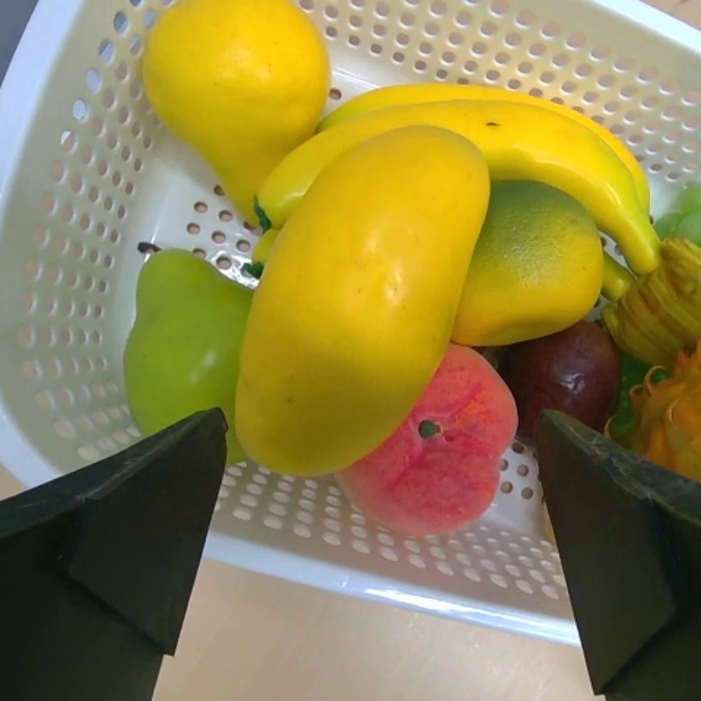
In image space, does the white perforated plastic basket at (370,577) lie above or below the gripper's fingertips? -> below
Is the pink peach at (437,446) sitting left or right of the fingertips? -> right
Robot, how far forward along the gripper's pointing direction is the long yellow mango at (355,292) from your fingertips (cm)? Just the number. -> 3.4
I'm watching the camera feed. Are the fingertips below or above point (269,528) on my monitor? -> above
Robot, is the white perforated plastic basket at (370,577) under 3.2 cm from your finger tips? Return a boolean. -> false
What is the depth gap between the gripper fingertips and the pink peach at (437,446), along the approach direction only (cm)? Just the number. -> 2.9
